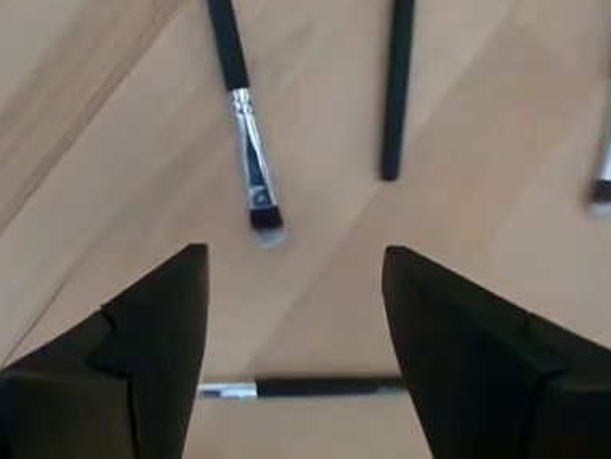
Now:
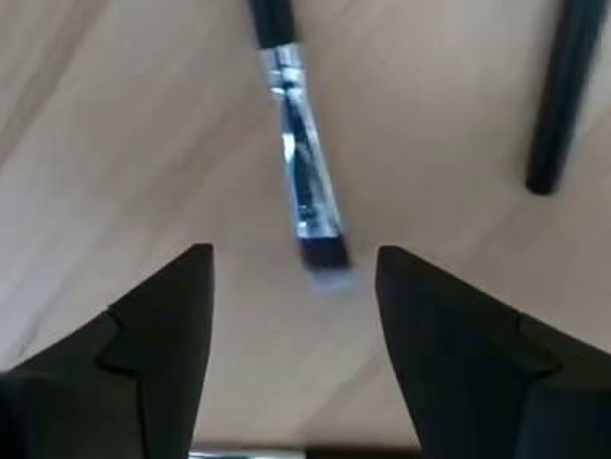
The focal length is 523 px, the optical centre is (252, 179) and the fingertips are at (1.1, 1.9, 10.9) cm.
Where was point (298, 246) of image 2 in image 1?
[248, 215]
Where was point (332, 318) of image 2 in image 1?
[272, 268]
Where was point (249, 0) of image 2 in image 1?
[221, 64]
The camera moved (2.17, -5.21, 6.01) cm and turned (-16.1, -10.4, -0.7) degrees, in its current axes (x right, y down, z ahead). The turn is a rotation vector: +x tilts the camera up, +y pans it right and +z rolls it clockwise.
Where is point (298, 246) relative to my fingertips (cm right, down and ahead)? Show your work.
Same point in image 1: (248, 215)
Lens distortion: small
With the camera's turn undone = (248, 215) rotated by (16.1, 10.4, 0.7) degrees = (346, 66)
Parallax in y = 66 - 246 = -180 px
Pixels from centre = 66 - 179 = -113 px
Depth = (focal length * move down - pixels from centre * move ahead) / parallax = (523 * (-5.21) - (-113) * 6.01) / (-180) = (-2724.83 - (-679.13)) / (-180) = -2045.7 / (-180) = 11.4 cm
Right of the camera = (x - centre x) * depth / focal length = (298 - 252) * 11.4 / 523 = 1.0 cm
Down from the camera = (y - centre y) * depth / focal length = (246 - 179) * 11.4 / 523 = 1.5 cm
From the fingertips = (right, down, depth) - fingertips = (1.0, 1.5, 11.4) - (1.1, 1.9, 10.9) = (-0.1, -0.4, 0.5) cm
Would closing now pinch that exact spot? maybe
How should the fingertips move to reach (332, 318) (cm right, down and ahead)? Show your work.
Same point in image 1: (272, 268)
Lens distortion: small
With the camera's turn undone = (272, 268) rotated by (16.1, 10.4, 0.7) degrees = (369, 121)
Parallax in y = 121 - 318 = -197 px
Pixels from centre = 121 - 179 = -58 px
Depth = (focal length * move down - pixels from centre * move ahead) / parallax = (523 * (-5.21) - (-58) * 6.01) / (-197) = (-2724.83 - (-348.58)) / (-197) = -2376.25 / (-197) = 12.1 cm
Right of the camera = (x - centre x) * depth / focal length = (332 - 252) * 12.1 / 523 = 1.9 cm
Down from the camera = (y - centre y) * depth / focal length = (318 - 179) * 12.1 / 523 = 3.2 cm
From the fingertips = (right, down, depth) - fingertips = (1.9, 3.2, 12.1) - (1.1, 1.9, 10.9) = (0.8, 1.3, 1.2) cm
Would closing now pinch that exact spot? maybe
